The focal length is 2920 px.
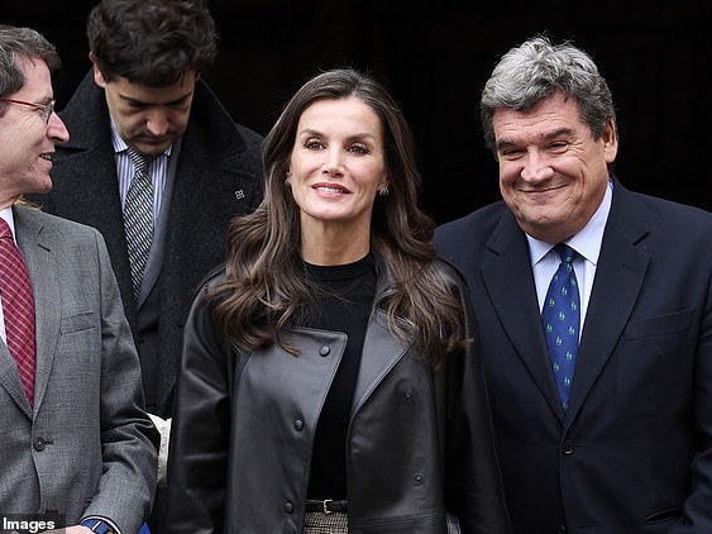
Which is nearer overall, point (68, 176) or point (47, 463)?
point (47, 463)

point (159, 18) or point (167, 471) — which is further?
point (159, 18)

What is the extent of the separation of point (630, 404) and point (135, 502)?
42.7 inches

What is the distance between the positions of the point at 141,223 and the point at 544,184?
1.41m

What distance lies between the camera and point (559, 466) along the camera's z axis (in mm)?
6268

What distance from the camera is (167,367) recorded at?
720 centimetres

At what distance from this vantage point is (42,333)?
5711 millimetres

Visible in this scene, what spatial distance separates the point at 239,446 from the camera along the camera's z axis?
5.79 metres

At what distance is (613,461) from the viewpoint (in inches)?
245

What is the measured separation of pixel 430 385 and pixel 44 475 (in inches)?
31.1

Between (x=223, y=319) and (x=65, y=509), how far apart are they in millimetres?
506

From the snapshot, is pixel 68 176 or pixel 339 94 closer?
pixel 339 94

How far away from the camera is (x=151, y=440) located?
6.16m

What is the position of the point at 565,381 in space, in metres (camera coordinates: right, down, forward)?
(0.46, 0.25, 6.36)

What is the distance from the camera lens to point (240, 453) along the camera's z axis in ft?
19.0

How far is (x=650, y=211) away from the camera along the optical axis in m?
6.56

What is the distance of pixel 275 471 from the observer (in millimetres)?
5730

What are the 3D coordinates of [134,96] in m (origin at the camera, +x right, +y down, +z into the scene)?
(-0.55, -0.42, 7.23)

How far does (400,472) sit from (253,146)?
2.18 m

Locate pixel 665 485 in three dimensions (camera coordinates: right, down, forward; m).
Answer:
(0.66, 0.47, 6.25)

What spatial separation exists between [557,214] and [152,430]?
3.31 feet
